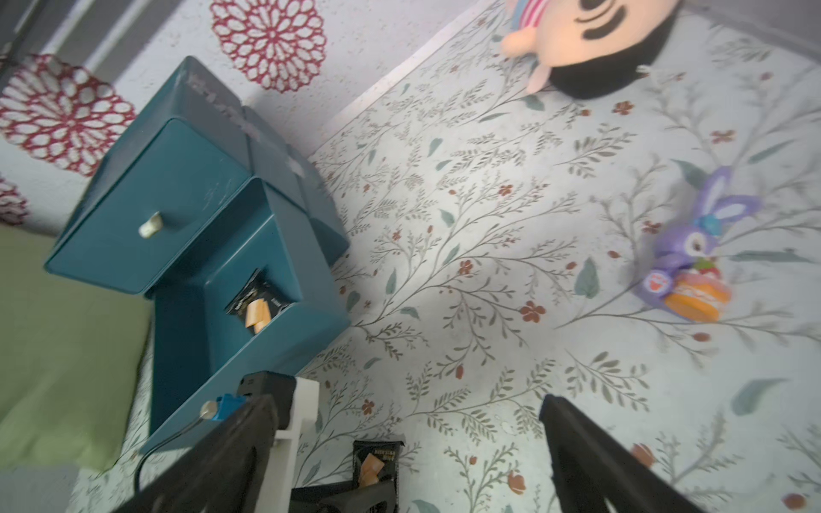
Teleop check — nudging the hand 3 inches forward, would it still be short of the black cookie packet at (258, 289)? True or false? true
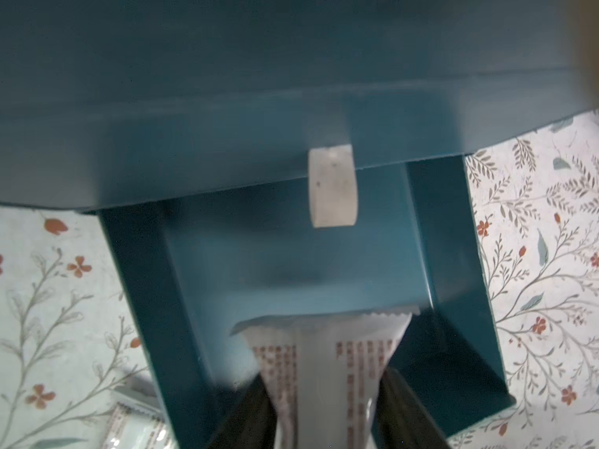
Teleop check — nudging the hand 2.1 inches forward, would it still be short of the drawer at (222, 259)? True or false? true
